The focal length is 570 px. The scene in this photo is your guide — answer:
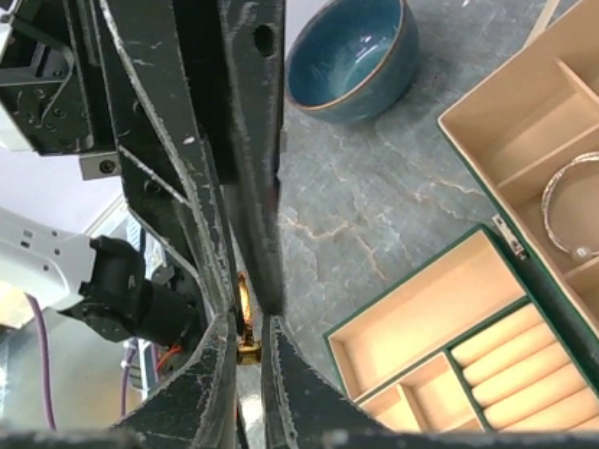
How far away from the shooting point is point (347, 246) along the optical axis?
1.713 ft

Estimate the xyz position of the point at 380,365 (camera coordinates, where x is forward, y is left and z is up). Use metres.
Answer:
(0.440, -0.062, -0.110)

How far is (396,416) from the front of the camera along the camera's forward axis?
1.350 feet

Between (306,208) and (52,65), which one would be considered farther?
(306,208)

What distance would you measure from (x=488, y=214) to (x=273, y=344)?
0.358 meters

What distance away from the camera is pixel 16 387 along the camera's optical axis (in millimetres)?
834

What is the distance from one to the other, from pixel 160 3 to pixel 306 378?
0.103 meters

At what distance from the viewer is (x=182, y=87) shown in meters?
0.151

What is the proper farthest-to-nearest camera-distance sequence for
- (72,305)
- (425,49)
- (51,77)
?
(425,49)
(72,305)
(51,77)

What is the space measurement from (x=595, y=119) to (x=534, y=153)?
0.044m

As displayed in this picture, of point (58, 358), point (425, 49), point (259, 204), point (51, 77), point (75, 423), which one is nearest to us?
point (259, 204)

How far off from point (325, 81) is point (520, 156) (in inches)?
9.07

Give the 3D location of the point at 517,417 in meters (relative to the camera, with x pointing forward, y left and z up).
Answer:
(0.345, -0.131, -0.117)

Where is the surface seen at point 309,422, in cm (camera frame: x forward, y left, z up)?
(7.9, -0.1, -2.8)

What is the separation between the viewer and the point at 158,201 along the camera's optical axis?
0.615 feet

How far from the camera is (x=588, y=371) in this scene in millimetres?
334

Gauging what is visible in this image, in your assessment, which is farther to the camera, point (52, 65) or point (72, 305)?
point (72, 305)

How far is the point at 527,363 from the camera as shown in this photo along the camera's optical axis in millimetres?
355

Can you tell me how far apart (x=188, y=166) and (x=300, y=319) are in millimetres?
384

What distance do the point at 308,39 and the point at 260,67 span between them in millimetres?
450

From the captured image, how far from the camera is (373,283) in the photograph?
48.4 cm

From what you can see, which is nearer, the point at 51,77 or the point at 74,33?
the point at 74,33

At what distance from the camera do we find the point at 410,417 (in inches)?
15.88
